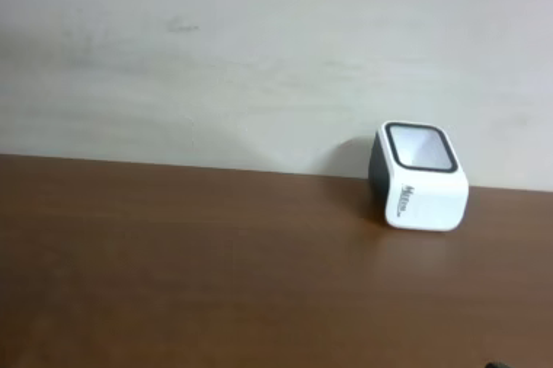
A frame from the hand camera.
Teleop here, how wide is the white barcode scanner so I can set the jaws? Roughly is fine. Tell me briefly.
=> Best guess: 11 cm.
Depth of the white barcode scanner from the viewer? Roughly is fine. Tell me briefly.
=> It's about 51 cm away.
